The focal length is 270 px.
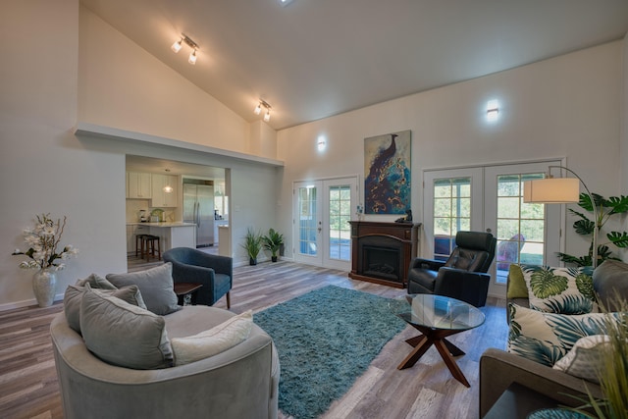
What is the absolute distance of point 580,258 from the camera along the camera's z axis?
325 cm

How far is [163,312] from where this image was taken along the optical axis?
214cm

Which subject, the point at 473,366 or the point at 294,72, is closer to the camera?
the point at 473,366

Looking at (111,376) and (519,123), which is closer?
(111,376)

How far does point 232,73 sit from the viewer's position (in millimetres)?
4934

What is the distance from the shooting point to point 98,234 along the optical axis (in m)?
4.05

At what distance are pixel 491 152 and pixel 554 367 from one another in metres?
3.43

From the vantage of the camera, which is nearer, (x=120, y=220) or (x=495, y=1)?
(x=495, y=1)

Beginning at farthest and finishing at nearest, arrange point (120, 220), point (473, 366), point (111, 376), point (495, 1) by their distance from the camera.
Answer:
point (120, 220) > point (495, 1) > point (473, 366) > point (111, 376)

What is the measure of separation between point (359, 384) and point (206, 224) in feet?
26.5

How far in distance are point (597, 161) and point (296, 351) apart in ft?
13.3

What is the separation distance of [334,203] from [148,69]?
4274mm

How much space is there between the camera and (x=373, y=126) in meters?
5.02

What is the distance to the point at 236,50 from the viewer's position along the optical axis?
14.3ft

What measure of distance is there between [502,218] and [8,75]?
22.0 feet

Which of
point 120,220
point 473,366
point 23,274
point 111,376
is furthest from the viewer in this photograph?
point 120,220

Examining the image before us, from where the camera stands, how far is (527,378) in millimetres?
1144

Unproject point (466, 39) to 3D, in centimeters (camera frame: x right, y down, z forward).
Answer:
(190, -212, 336)

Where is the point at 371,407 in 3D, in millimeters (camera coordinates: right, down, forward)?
(373, 1287, 1752)

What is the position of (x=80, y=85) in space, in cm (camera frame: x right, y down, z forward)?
(-362, -192, 420)

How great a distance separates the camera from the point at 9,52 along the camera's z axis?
335 centimetres

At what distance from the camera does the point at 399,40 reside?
358cm

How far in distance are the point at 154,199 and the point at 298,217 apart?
455cm
